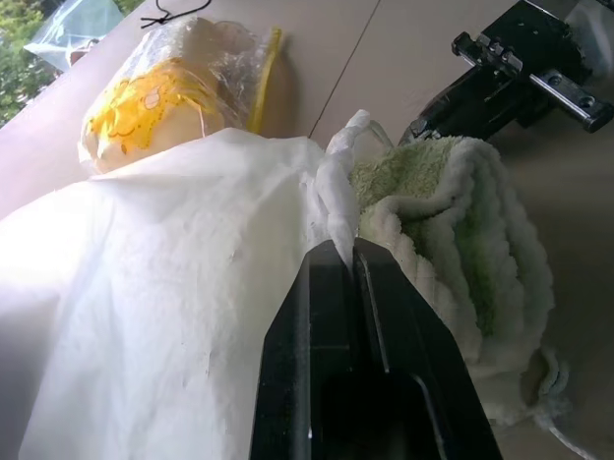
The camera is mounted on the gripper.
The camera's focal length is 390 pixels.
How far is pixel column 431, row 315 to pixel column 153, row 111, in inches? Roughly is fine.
I'd say 11 inches.
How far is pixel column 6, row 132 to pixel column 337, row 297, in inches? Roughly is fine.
I'd say 30 inches.
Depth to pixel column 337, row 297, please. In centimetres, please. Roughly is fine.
7 centimetres, roughly.
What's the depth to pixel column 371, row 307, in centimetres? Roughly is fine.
Approximately 7 centimetres.
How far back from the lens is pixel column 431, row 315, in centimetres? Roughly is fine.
Depth: 7 centimetres.
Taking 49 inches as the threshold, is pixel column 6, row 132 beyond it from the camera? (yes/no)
No
